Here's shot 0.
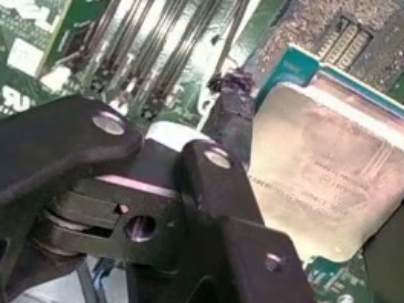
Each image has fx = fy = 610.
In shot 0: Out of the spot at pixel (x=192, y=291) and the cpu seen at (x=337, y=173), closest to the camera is the spot at pixel (x=192, y=291).
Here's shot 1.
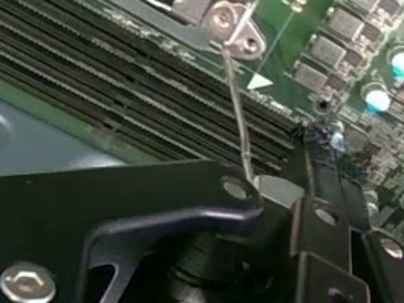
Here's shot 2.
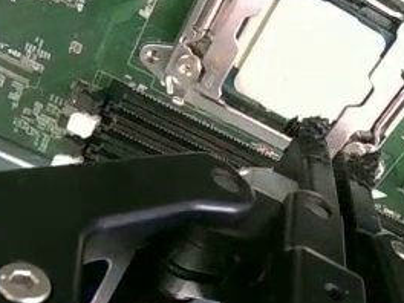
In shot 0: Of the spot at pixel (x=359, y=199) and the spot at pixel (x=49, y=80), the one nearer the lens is the spot at pixel (x=359, y=199).
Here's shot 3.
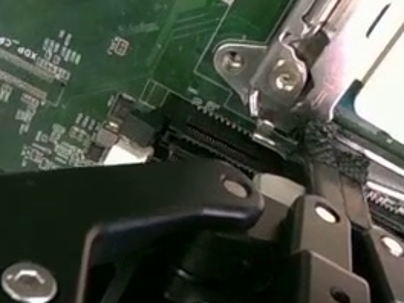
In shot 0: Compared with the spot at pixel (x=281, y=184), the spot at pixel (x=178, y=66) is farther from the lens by 8.3 cm.
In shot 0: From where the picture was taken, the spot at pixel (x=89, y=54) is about 22.8 cm away.
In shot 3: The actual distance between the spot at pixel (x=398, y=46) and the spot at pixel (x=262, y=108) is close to 3.6 cm.
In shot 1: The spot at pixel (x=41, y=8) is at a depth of 20.7 cm.
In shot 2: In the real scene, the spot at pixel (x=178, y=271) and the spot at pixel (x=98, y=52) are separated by 13.6 cm, point to point.
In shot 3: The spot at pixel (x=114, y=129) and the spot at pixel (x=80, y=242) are 8.2 cm apart.
